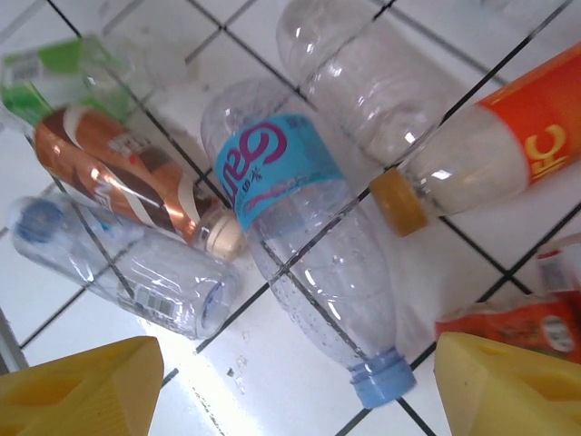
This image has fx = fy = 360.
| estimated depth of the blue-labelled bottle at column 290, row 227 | 191mm. |
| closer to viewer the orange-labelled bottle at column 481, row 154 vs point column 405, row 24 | The orange-labelled bottle at column 481, row 154. |
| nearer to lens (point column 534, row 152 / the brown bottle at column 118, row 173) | Point column 534, row 152. |
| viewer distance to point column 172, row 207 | 235mm. |
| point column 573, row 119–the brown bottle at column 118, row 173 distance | 262mm. |
